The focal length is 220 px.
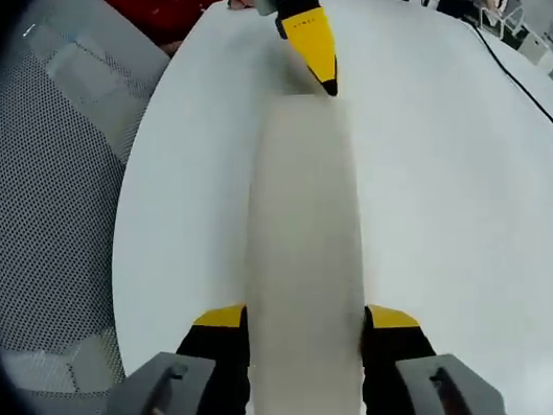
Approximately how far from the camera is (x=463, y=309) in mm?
104

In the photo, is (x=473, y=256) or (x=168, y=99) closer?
(x=473, y=256)

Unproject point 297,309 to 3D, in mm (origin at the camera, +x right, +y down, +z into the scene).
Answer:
(8, 45, 90)

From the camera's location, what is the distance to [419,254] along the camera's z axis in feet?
0.405

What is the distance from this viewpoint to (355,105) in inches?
6.52

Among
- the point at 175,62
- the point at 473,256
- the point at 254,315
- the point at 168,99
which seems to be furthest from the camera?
the point at 175,62

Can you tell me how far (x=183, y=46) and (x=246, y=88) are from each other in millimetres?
176

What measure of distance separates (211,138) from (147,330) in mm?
162

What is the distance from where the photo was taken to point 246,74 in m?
0.193

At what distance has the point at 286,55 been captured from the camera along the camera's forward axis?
0.197 meters

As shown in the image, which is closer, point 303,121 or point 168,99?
point 303,121

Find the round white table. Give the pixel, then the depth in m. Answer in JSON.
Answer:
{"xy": [445, 174], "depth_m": 0.137}

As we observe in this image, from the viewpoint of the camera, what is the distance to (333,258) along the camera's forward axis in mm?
96

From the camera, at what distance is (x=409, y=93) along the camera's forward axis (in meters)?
0.165

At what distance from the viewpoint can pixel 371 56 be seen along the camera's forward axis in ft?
0.613

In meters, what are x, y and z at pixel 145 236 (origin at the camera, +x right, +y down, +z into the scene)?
(-0.104, 0.022, 0.153)

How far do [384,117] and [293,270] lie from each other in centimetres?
14.6

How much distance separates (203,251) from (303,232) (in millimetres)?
77
